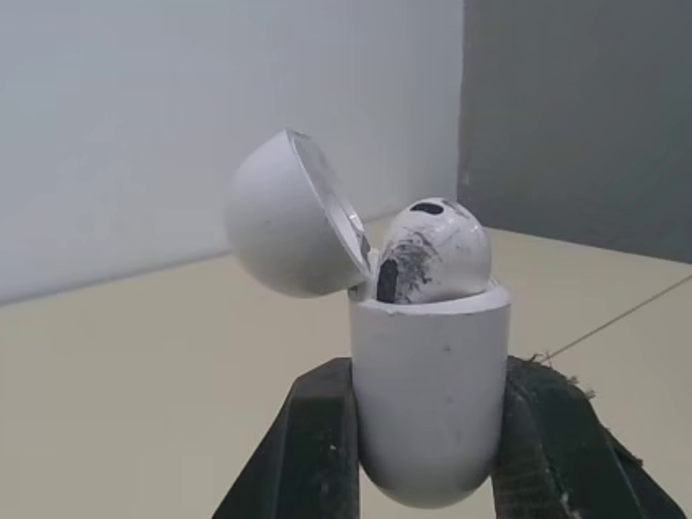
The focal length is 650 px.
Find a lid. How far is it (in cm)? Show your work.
Pixel: (291, 235)
Edge pixels: (253, 154), (327, 294)
Apparent size = √((327 − 253)² + (294 − 154)²) = 158 px
True size ≈ 1.9 cm
Distance from the camera = focal length × true size / apparent size = 650 × 1.9 / 158 = 7.8 cm
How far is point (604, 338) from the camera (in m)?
0.447
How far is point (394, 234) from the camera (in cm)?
7.8
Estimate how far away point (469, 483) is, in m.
0.081
